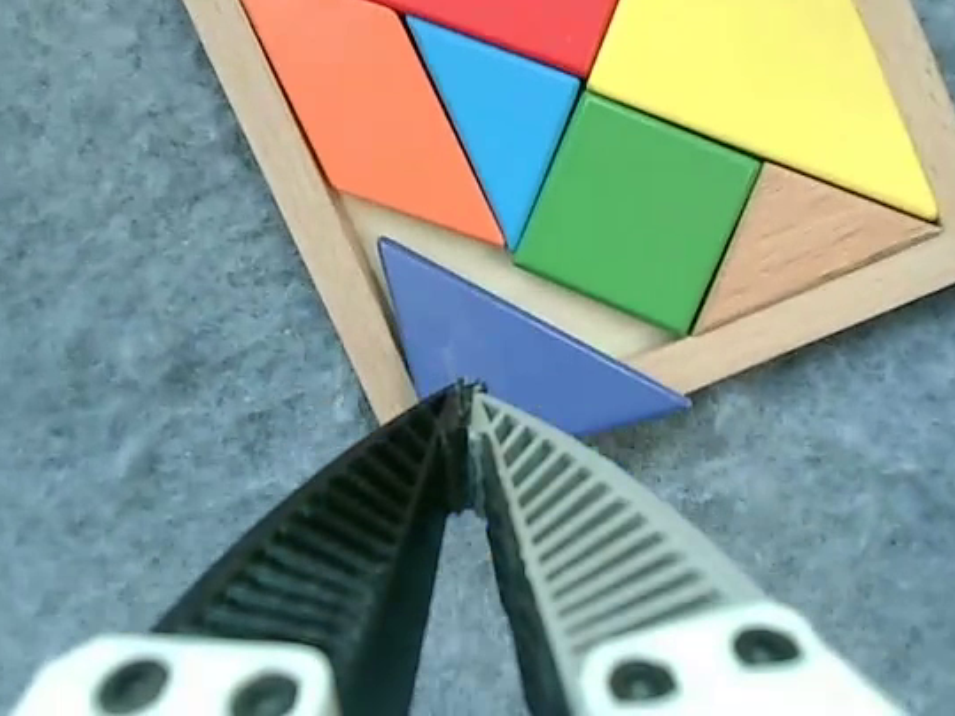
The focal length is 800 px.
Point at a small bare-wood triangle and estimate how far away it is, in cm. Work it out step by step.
Location: (807, 240)
Opposite edges: (770, 165), (820, 283)
Span in pixels = √((820 − 770)² + (283 − 165)²) = 128 px
Physical span ≈ 2.3 cm
Depth = focal length × physical span ÷ span in pixels = 800 × 2.3 ÷ 128 = 14.4 cm
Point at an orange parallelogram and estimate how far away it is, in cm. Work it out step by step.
Location: (364, 96)
Opposite edges: (304, 130), (424, 72)
Span in pixels = √((424 − 304)² + (130 − 72)²) = 133 px
Physical span ≈ 2.5 cm
Depth = focal length × physical span ÷ span in pixels = 800 × 2.5 ÷ 133 = 15.0 cm
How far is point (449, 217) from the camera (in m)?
0.151
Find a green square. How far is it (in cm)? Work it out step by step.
Location: (636, 213)
Opposite edges: (547, 175), (723, 251)
Span in pixels = √((723 − 547)² + (251 − 175)²) = 192 px
Physical span ≈ 3.5 cm
Depth = focal length × physical span ÷ span in pixels = 800 × 3.5 ÷ 192 = 14.6 cm
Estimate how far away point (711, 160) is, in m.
0.145
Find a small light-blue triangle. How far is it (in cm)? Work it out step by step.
Location: (505, 116)
Opposite edges: (458, 133), (576, 79)
Span in pixels = √((576 − 458)² + (133 − 79)²) = 130 px
Physical span ≈ 2.4 cm
Depth = focal length × physical span ÷ span in pixels = 800 × 2.4 ÷ 130 = 14.8 cm
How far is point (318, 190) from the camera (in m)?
0.153
